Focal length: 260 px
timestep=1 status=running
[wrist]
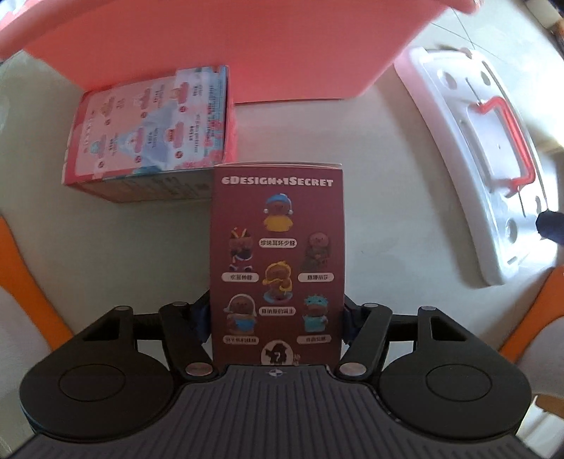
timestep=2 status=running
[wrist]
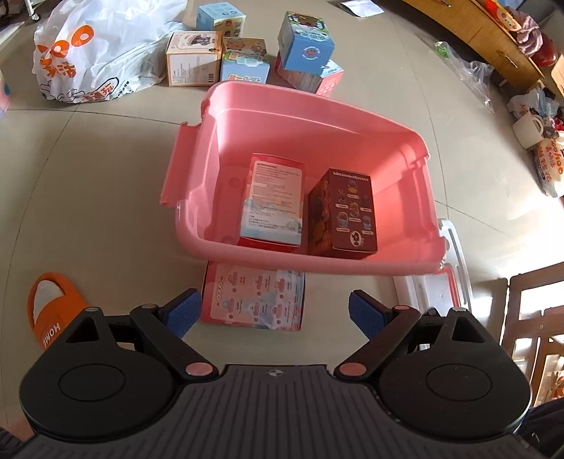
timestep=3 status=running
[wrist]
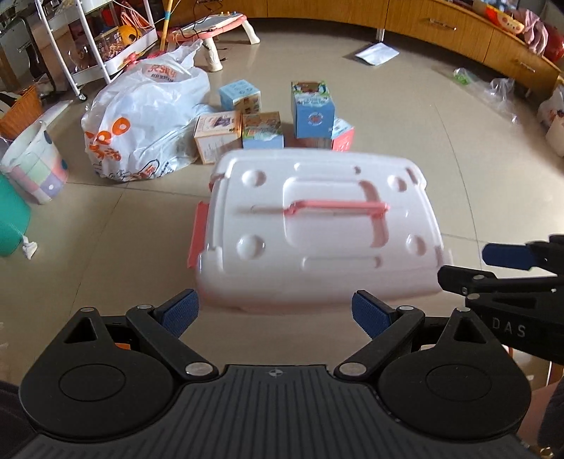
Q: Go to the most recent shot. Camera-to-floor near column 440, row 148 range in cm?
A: Maybe 75.7 centimetres.
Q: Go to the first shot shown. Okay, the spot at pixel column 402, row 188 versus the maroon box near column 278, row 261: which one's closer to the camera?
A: The maroon box near column 278, row 261 sits closer.
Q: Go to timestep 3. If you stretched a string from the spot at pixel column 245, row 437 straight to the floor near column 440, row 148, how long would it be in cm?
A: Roughly 97.7 centimetres in a straight line.
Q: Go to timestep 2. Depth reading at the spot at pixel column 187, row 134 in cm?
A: I'd say 23.5 centimetres.
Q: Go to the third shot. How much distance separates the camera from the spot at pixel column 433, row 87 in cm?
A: Its depth is about 93.4 centimetres.
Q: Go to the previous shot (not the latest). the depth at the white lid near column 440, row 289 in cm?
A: 38.3 centimetres or so.
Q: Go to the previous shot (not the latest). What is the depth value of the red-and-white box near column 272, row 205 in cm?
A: The red-and-white box near column 272, row 205 sits about 29.6 centimetres away.
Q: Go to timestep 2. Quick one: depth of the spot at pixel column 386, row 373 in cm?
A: Estimated at 5.7 centimetres.
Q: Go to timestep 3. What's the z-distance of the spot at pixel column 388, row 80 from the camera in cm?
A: 94.7 centimetres, roughly.
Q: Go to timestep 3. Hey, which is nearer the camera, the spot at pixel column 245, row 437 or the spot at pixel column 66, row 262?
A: Closer: the spot at pixel column 245, row 437
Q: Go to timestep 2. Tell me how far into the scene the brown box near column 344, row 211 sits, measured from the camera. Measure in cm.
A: Roughly 29.1 centimetres.
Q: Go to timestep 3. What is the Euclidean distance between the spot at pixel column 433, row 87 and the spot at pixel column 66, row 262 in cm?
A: Straight line: 161.4 centimetres.
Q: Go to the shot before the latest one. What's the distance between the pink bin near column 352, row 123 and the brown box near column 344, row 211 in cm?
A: The distance is about 10.5 centimetres.
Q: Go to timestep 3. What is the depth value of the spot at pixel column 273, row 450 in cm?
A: I'd say 3.7 centimetres.
